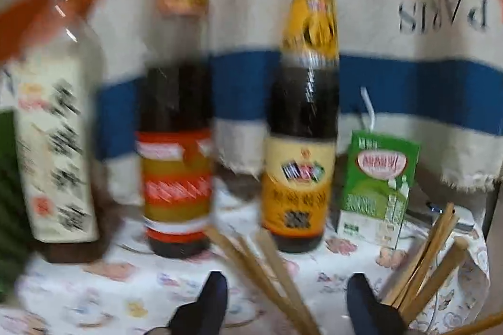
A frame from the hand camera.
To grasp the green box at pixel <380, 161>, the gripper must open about 6.3 cm.
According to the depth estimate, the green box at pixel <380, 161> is 26.4 cm from the camera.
